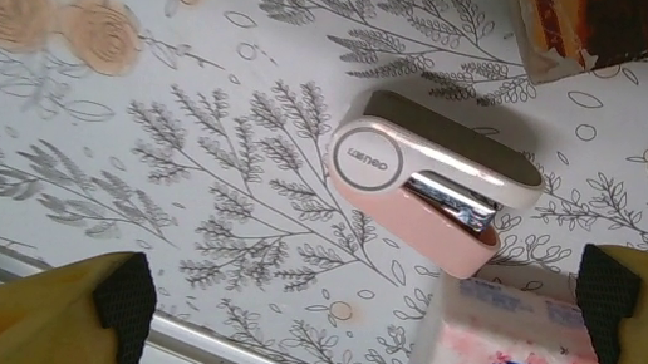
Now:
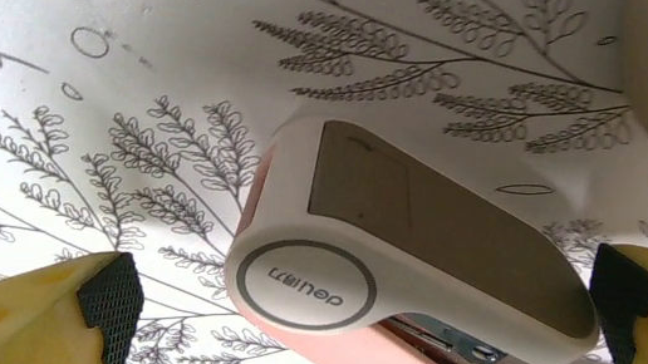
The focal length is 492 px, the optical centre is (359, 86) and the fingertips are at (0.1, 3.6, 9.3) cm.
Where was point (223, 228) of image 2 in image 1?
[308, 164]
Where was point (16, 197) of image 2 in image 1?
[195, 146]
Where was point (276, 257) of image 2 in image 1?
[351, 140]
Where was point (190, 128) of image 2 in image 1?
[293, 98]
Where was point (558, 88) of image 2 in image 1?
[488, 65]
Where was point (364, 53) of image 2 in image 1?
[382, 49]
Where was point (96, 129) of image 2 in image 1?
[243, 101]
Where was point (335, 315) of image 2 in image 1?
[384, 177]
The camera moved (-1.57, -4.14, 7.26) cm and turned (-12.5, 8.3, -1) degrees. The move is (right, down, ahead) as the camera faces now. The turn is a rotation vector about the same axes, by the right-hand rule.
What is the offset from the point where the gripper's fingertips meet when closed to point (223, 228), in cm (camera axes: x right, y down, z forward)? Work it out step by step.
Same point in image 1: (308, 164)
Lens distortion: small
Corrected for the turn = (308, 164) rotated by (12.5, -8.3, 1) degrees = (235, 55)
Shift in y = 55 - 228 = -173 px
Pixels from centre = 55 - 86 = -31 px
Depth = (focal length * move down - pixels from centre * move ahead) / shift = (492 * (-4.14) - (-31) * 7.26) / (-173) = (-2036.88 - (-225.06)) / (-173) = -1811.82 / (-173) = 10.5 cm
Right of the camera = (x - centre x) * depth / focal length = (223 - 359) * 10.5 / 492 = -2.9 cm
Down from the camera = (y - centre y) * depth / focal length = (228 - 86) * 10.5 / 492 = 3.0 cm
From the fingertips = (right, down, depth) - fingertips = (-2.9, 3.0, 10.5) - (0.1, 3.6, 9.3) = (-3.0, -0.6, 1.2) cm
Is that point where the fingertips would close? maybe
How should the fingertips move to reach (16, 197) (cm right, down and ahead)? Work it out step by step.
Same point in image 1: (195, 146)
Lens distortion: small
Corrected for the turn = (195, 146) rotated by (12.5, -8.3, 1) degrees = (111, 35)
Shift in y = 35 - 197 = -162 px
Pixels from centre = 35 - 86 = -51 px
Depth = (focal length * move down - pixels from centre * move ahead) / shift = (492 * (-4.14) - (-51) * 7.26) / (-162) = (-2036.88 - (-370.26)) / (-162) = -1666.62 / (-162) = 10.3 cm
Right of the camera = (x - centre x) * depth / focal length = (16 - 359) * 10.3 / 492 = -7.2 cm
Down from the camera = (y - centre y) * depth / focal length = (197 - 86) * 10.3 / 492 = 2.3 cm
From the fingertips = (right, down, depth) - fingertips = (-7.2, 2.3, 10.3) - (0.1, 3.6, 9.3) = (-7.3, -1.3, 1.0) cm
Is that point where the fingertips would close? no
